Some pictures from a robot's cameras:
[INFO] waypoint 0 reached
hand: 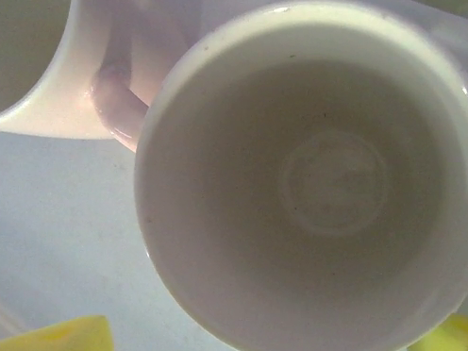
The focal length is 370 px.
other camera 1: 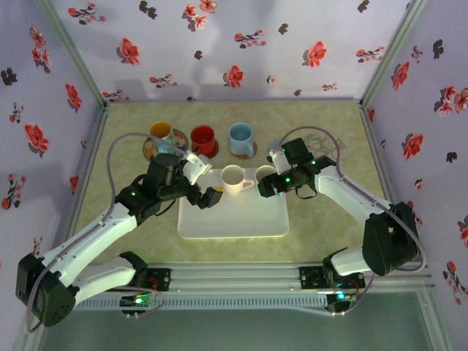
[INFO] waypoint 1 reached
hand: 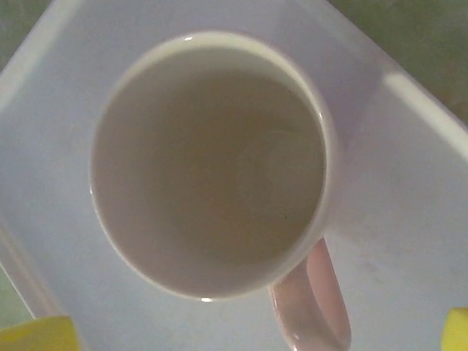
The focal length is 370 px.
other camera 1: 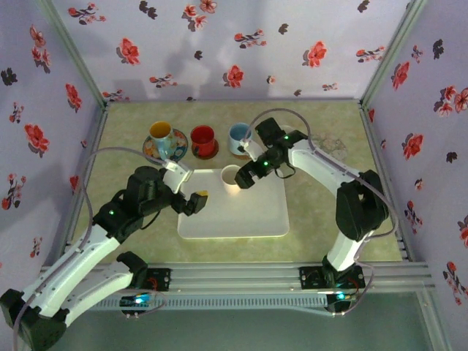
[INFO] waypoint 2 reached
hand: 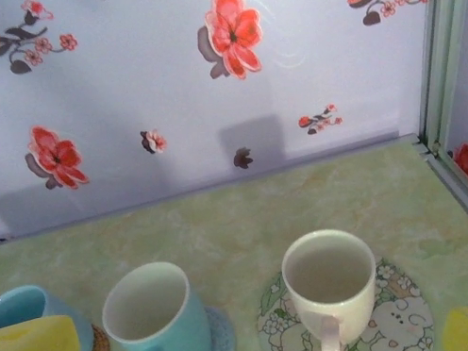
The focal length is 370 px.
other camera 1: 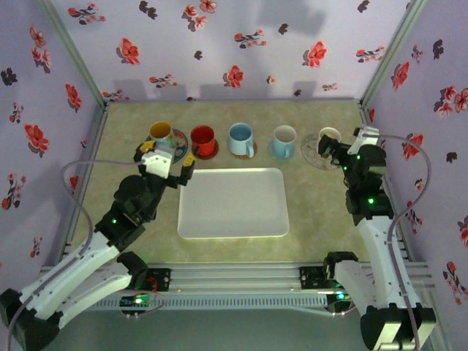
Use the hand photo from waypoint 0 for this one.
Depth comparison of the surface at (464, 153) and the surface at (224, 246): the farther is the surface at (224, 246).
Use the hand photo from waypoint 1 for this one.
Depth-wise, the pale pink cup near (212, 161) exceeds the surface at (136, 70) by 0.06 metres.
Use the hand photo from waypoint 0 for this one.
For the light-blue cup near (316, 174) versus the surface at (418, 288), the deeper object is the light-blue cup near (316, 174).
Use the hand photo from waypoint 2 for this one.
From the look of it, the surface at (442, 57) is 0.51 metres from the camera.
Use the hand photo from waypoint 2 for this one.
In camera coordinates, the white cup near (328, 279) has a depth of 0.37 metres.
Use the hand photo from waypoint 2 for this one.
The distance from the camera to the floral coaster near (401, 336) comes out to 0.35 metres.
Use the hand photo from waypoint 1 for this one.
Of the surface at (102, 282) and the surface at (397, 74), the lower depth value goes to the surface at (397, 74).
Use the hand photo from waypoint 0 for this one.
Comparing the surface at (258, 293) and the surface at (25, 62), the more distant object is the surface at (25, 62).
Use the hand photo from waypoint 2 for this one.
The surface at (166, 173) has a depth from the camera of 0.62 metres.
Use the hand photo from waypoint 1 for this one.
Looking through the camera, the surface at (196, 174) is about 0.17 metres away.
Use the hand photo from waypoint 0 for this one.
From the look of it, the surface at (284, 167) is 0.18 metres from the camera.
